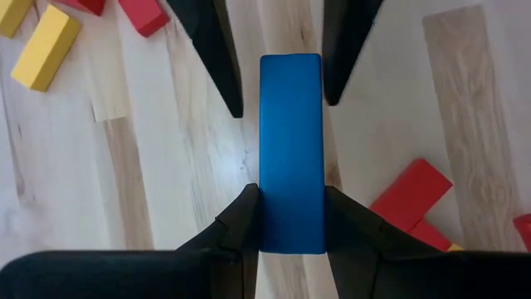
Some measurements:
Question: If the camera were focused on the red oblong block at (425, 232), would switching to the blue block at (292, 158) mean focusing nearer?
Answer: Yes

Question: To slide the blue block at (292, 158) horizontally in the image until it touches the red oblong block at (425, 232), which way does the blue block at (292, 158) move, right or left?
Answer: Right

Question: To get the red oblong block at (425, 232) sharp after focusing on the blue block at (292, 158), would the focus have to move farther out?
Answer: Yes

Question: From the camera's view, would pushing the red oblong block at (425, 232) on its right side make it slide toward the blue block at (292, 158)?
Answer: Yes

